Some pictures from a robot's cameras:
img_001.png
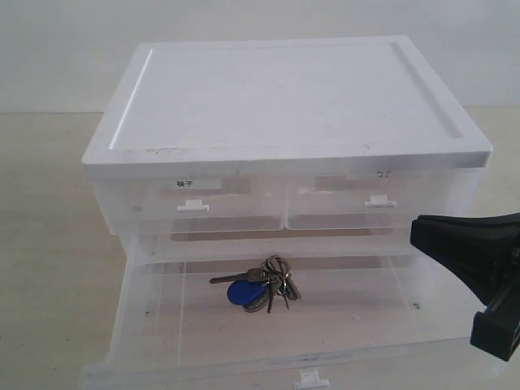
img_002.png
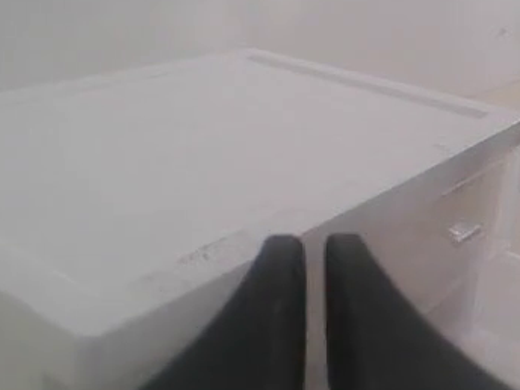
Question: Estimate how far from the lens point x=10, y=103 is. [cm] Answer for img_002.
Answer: 46.7 centimeters.

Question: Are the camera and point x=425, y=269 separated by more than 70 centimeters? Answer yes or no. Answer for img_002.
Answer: No.

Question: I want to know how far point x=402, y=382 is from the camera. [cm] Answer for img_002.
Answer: 7.1 centimeters.

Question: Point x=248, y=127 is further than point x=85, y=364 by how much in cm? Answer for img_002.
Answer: 19.3 centimeters.

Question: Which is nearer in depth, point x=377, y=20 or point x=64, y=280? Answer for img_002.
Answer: Point x=64, y=280.

